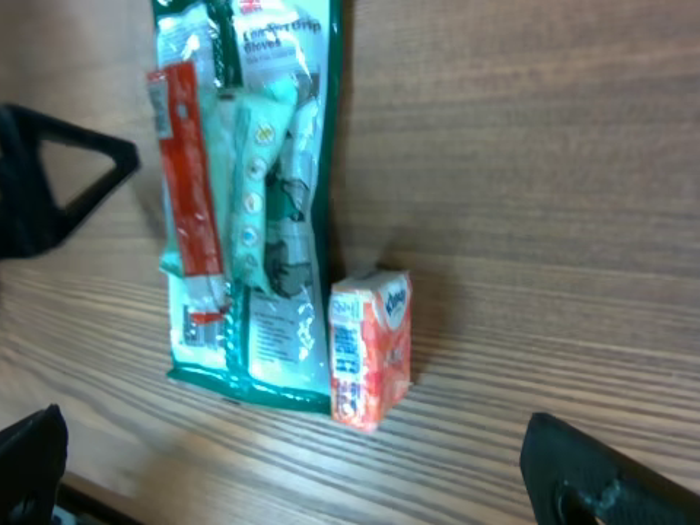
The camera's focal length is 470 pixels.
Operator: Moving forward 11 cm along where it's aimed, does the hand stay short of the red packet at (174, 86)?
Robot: yes
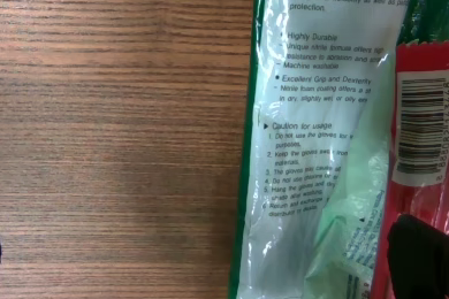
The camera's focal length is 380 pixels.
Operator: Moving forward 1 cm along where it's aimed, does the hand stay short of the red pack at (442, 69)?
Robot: yes
